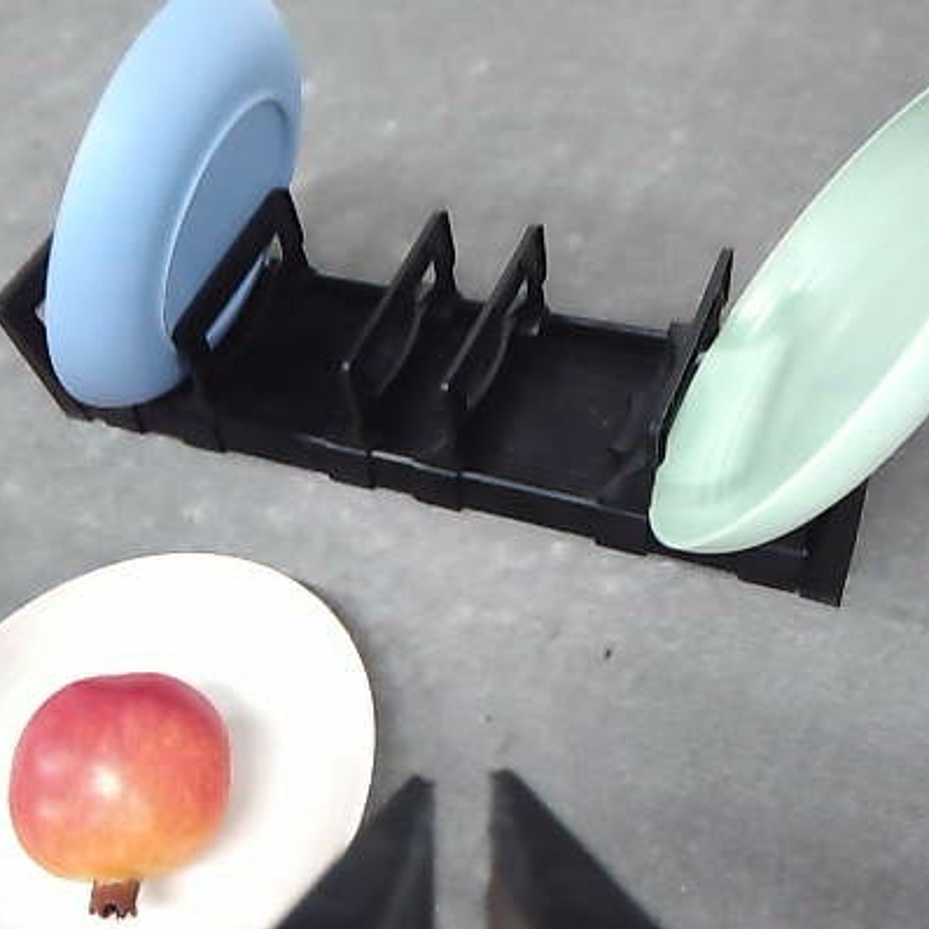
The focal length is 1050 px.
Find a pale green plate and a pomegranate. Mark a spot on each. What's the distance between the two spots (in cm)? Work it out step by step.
Pale green plate: at (860, 302), depth ~ 43.3 cm
Pomegranate: at (122, 778), depth ~ 35.6 cm
Difference across the image ~ 33.0 cm
Depth difference = 43.3 - 35.6 = 7.7 cm
Straight-line distance = sqrt(difference across the image**2 + depth difference**2) = sqrt(33.0**2 + 7.7**2) = 33.9 cm
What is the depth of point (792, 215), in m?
0.560
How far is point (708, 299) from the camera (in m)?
0.449
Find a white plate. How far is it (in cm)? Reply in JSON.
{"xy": [255, 666], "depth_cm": 45.6}
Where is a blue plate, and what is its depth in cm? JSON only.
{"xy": [171, 190], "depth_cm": 41.3}
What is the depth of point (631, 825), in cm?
39.3
